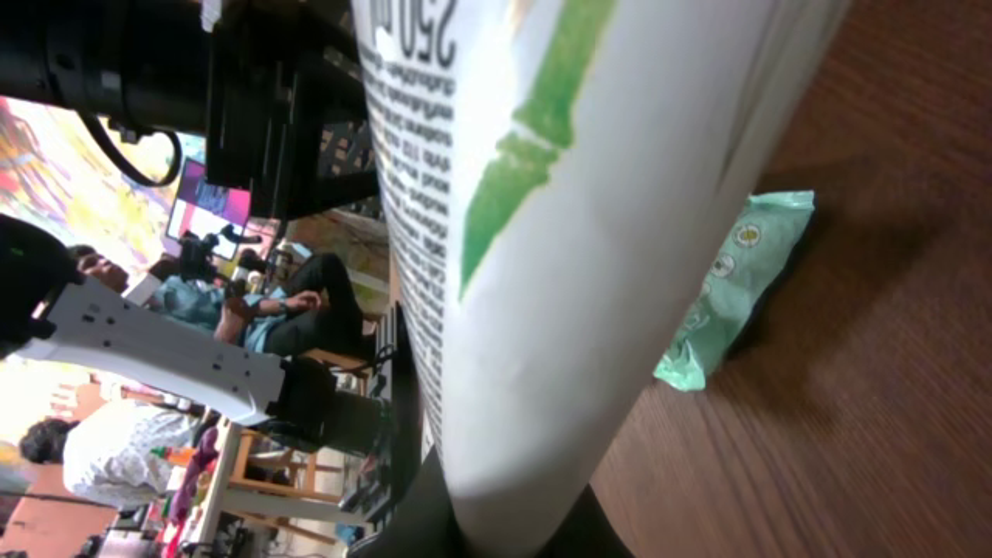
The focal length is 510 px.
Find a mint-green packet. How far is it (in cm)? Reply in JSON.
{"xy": [766, 233], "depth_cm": 25.2}
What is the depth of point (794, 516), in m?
0.23
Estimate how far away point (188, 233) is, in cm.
231.1
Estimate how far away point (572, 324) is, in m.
0.05
